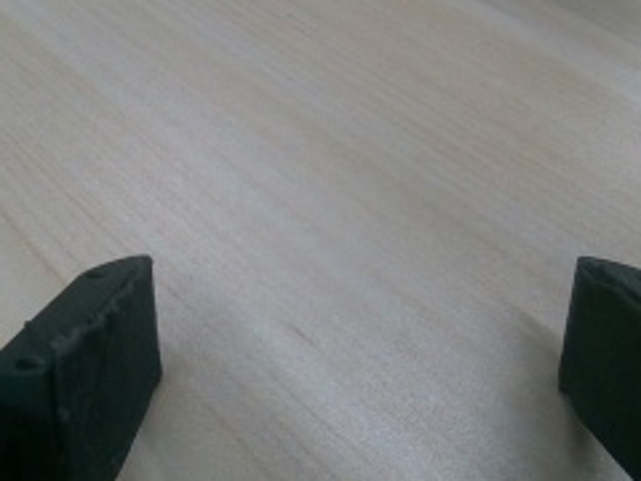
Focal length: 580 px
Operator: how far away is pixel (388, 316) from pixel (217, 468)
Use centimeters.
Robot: roughly 4.0 cm
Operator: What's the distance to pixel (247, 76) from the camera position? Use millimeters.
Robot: roughly 140 mm
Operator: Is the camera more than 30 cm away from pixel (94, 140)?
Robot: no
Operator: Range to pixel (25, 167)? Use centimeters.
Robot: roughly 12.5 cm
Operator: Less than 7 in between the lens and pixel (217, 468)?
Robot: yes
